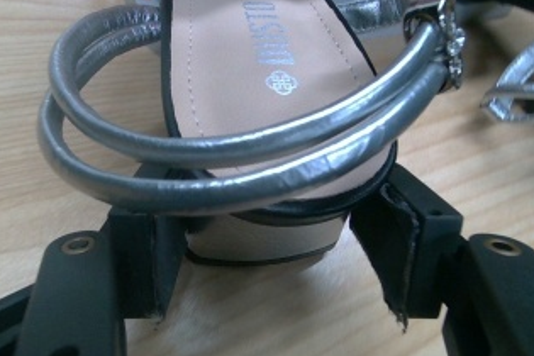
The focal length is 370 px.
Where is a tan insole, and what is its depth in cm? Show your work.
Pixel: (268, 61)
Edge pixels: (172, 61), (365, 61)
Size in the image = 365 - 172 = 193 px
Actual size ≈ 5.0 cm
Depth = focal length × actual size / size in the image = 370 × 5.0 / 193 = 9.6 cm
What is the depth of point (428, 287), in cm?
7.7
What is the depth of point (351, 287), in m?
0.122
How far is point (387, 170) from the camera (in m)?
0.085
